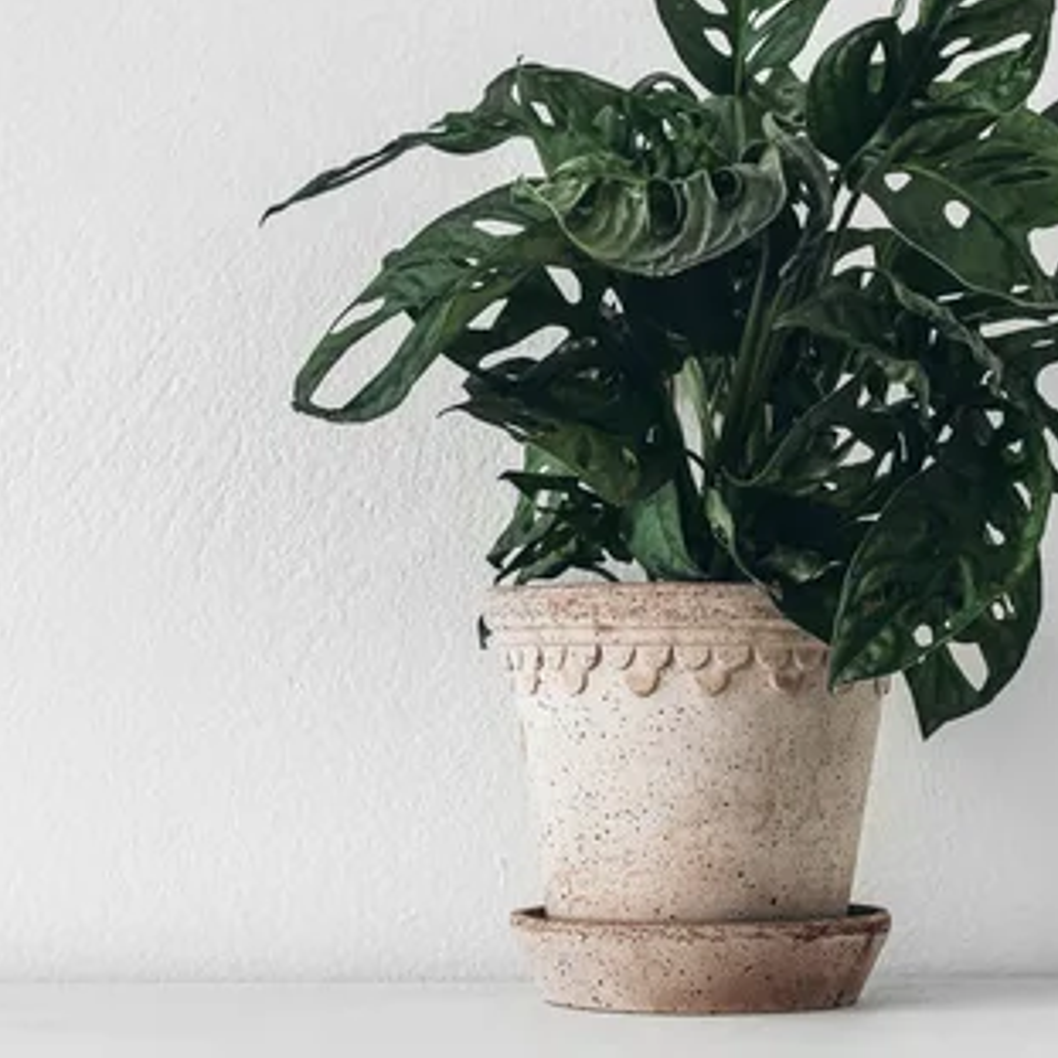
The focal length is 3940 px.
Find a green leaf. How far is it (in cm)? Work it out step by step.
Pixel: (498, 124)
Edges: (267, 209), (620, 90)
Size in the image = sqrt((620 - 267)**2 + (209 - 90)**2) = 373 px
Physical size ~ 16.3 cm
Depth = focal length * physical size / size in the image = 3940 * 16.3 / 373 = 172.2 cm
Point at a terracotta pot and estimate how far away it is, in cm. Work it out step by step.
Pixel: (685, 780)
Edges: (597, 583), (787, 1008)
Size in the image = sqrt((787 - 597)**2 + (1008 - 583)**2) = 466 px
Physical size ~ 20.3 cm
Depth = focal length * physical size / size in the image = 3940 * 20.3 / 466 = 171.6 cm
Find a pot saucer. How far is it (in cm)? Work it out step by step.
Pixel: (702, 964)
Edges: (532, 961), (879, 954)
Size in the image = sqrt((879 - 532)**2 + (961 - 954)**2) = 347 px
Physical size ~ 15.1 cm
Depth = focal length * physical size / size in the image = 3940 * 15.1 / 347 = 171.5 cm
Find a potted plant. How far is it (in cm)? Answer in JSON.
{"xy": [763, 423], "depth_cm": 173.0}
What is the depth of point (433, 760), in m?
1.93
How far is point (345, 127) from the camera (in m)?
1.96
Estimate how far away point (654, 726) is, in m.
1.72
